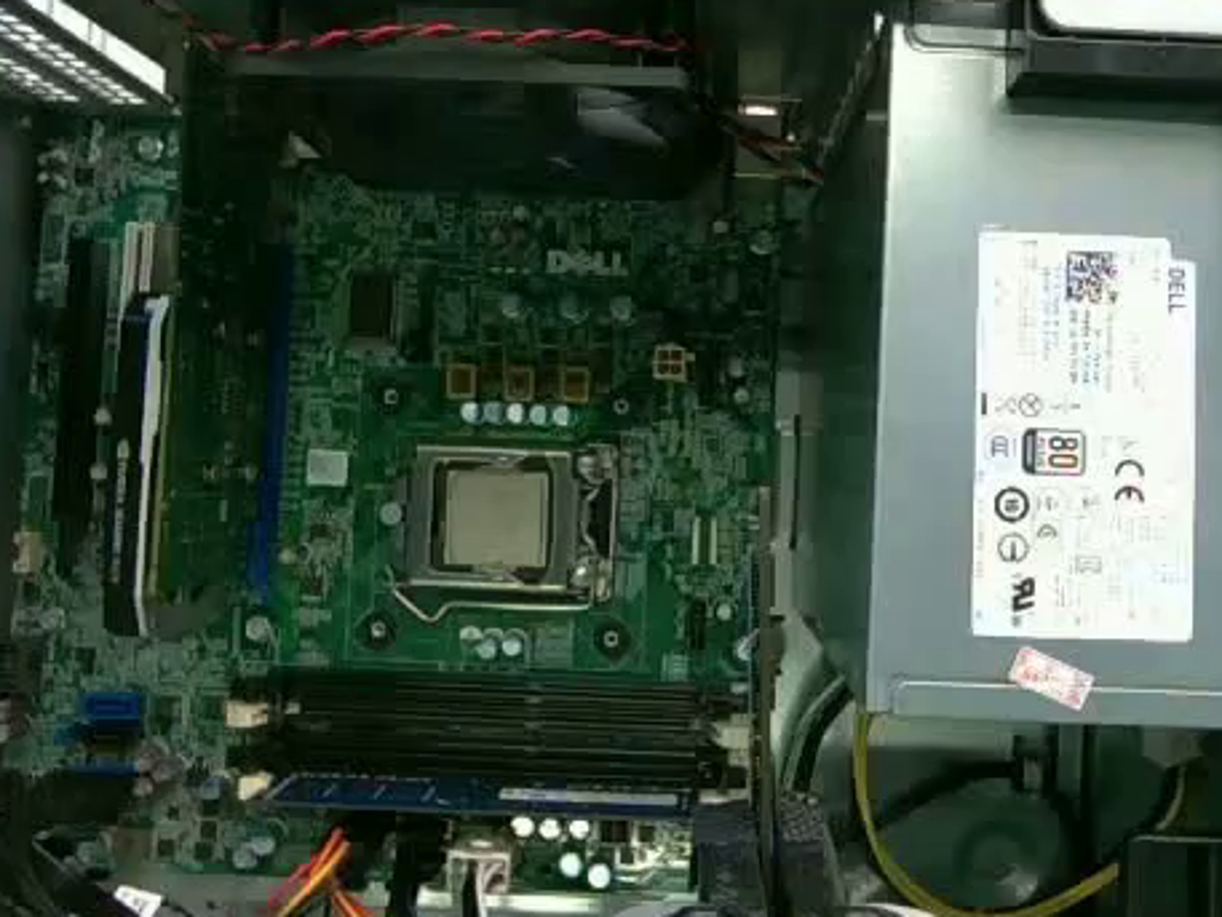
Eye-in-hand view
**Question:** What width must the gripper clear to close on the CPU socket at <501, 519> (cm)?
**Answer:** Looks like 5 cm.

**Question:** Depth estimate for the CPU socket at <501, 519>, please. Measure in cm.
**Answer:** Close to 34 cm.

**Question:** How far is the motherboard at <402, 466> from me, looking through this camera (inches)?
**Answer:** I'd estimate 13 in.

